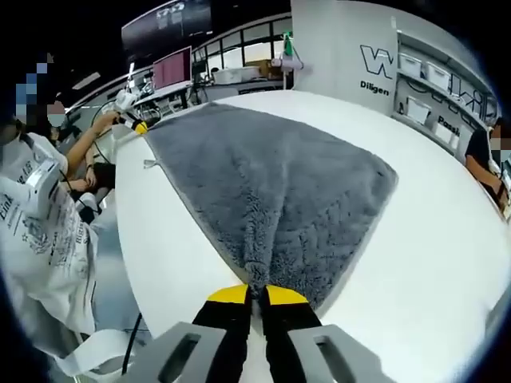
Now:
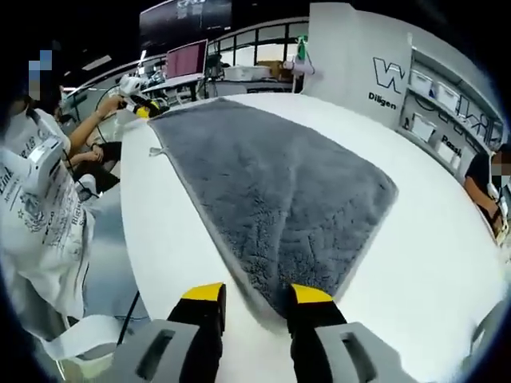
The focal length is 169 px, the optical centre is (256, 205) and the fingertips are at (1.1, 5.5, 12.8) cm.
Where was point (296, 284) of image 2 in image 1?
[276, 286]
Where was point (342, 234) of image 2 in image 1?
[337, 228]
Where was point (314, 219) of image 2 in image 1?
[306, 217]
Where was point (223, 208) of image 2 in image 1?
[218, 212]
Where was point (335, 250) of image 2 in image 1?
[330, 246]
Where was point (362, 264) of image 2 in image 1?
[361, 258]
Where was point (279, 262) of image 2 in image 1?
[271, 266]
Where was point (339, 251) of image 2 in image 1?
[335, 247]
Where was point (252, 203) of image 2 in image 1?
[245, 200]
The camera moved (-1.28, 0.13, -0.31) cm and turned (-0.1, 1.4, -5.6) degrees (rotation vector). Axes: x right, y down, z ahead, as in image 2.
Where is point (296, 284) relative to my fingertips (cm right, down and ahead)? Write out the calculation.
Match in image 1: (276, 286)
Lens distortion: too large to triangulate
Depth ≈ 12.7 cm
Right of the camera ≈ 3.3 cm
Down from the camera ≈ 6.6 cm
Offset = (right, down, depth) − fingertips = (3.3, 6.6, 12.7) − (1.1, 5.5, 12.8) = (2.2, 1.1, -0.1) cm
Between the fingers? maybe
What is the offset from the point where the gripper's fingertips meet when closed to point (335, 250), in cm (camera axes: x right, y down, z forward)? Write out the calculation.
Match in image 1: (330, 246)
Lens distortion: too large to triangulate
Depth ≈ 14.9 cm
Right of the camera ≈ 7.7 cm
Down from the camera ≈ 4.4 cm
Offset = (right, down, depth) − fingertips = (7.7, 4.4, 14.9) − (1.1, 5.5, 12.8) = (6.6, -1.1, 2.1) cm
Between the fingers? no
